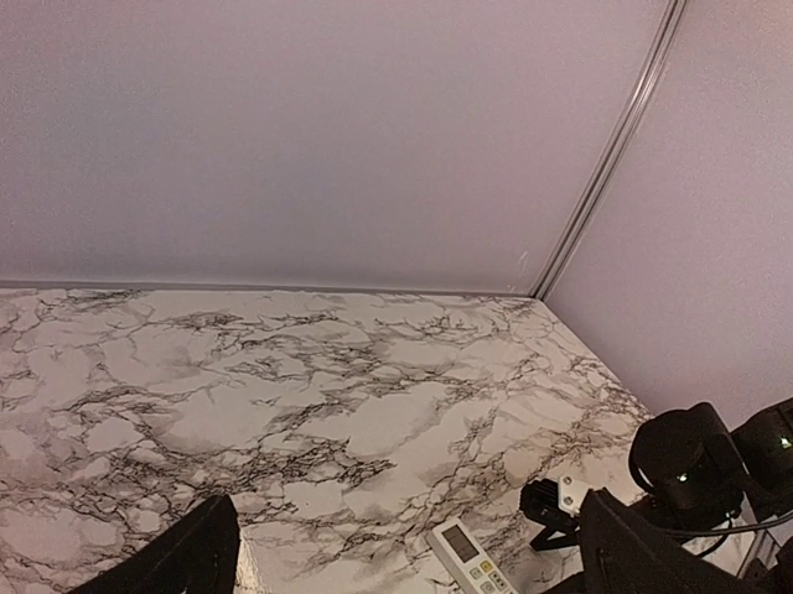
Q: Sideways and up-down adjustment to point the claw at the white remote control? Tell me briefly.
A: Needs 5.3 centimetres right and 26.0 centimetres down to point at the white remote control.
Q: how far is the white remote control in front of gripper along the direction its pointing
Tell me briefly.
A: The white remote control is 14.8 centimetres ahead.
